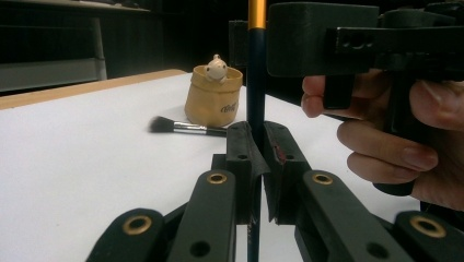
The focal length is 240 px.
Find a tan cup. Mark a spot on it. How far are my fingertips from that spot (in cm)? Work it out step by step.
Where the fingertips would meet: pixel (252, 147), depth: about 11.4 cm
Tan cup: pixel (211, 104), depth: about 33.6 cm
Forward = object depth - fingertip depth = 33.6 - 11.4 = 22.2 cm
Right of the fingertips: about -3.9 cm
Down from the fingertips: about -4.6 cm
Distance = sqrt(forward^2 + right^2 + down^2) = sqrt(22.2^2 + (-3.9)^2 + (-4.6)^2) = 23.0 cm
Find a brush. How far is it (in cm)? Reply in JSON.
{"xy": [163, 124], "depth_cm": 32.6}
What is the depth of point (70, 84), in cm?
155.7
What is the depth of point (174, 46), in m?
1.451
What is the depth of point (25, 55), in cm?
135.2
